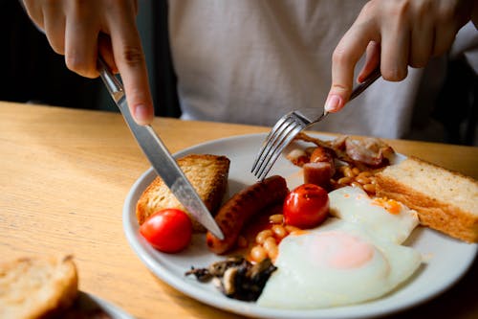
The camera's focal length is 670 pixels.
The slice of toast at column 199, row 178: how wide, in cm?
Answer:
7 centimetres.
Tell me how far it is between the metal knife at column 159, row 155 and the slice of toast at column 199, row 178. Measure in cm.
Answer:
7 centimetres.
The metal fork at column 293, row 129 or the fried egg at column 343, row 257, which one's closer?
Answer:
The fried egg.
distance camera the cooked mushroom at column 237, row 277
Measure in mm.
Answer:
399 millimetres.
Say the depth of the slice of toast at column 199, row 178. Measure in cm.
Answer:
50 centimetres.
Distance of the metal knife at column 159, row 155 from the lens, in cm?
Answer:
44 centimetres.
